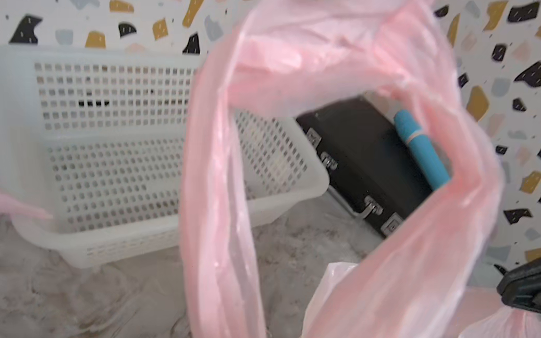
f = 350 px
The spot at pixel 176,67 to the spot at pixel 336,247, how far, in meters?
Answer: 0.339 meters.
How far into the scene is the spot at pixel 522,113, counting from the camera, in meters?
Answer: 0.649 meters.
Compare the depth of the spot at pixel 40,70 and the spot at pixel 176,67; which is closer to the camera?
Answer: The spot at pixel 40,70.
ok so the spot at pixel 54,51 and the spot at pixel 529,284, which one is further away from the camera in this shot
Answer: The spot at pixel 54,51.
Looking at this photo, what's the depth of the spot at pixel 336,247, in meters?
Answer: 0.535 meters.
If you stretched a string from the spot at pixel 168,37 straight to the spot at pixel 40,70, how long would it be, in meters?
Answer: 0.195 meters.
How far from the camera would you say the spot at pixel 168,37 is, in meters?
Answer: 0.570 meters.
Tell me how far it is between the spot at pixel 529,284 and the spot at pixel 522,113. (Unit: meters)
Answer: 0.598 meters.
